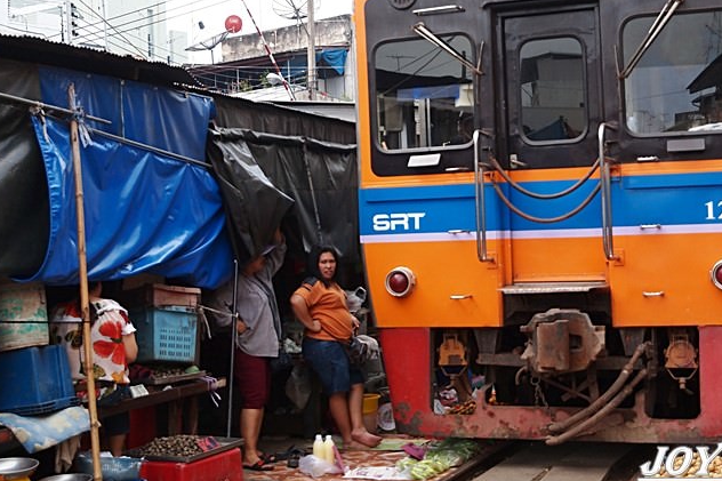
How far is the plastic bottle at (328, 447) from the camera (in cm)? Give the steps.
Opposite edges: (328, 434), (330, 463)
True span ≈ 20.5 cm
Span in the image = √((330 - 328)² + (463 - 434)²) = 29 px
Focal length ≈ 1030 px
Depth = focal length × true span / span in the image = 1030 × 20.5 / 29 = 728.1 cm
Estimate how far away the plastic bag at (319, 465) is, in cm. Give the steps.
Opposite edges: (300, 458), (340, 474)
True span ≈ 30.6 cm
Span in the image = √((340 - 300)² + (474 - 458)²) = 43 px
Depth = focal length × true span / span in the image = 1030 × 30.6 / 43 = 733.0 cm
